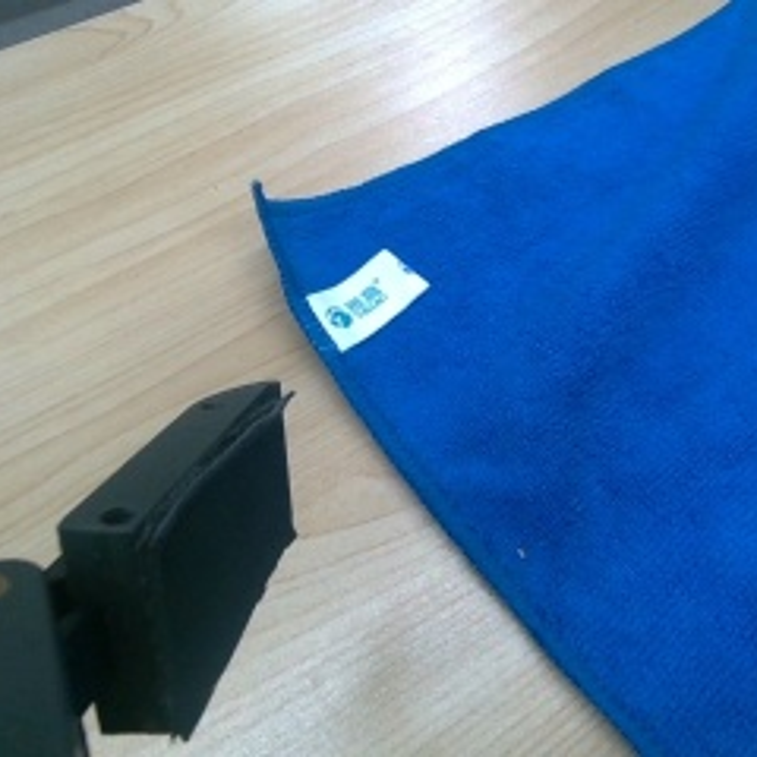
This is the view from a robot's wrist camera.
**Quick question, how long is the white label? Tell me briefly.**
Estimated 0.033 m.

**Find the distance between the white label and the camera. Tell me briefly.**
Close to 0.204 m.

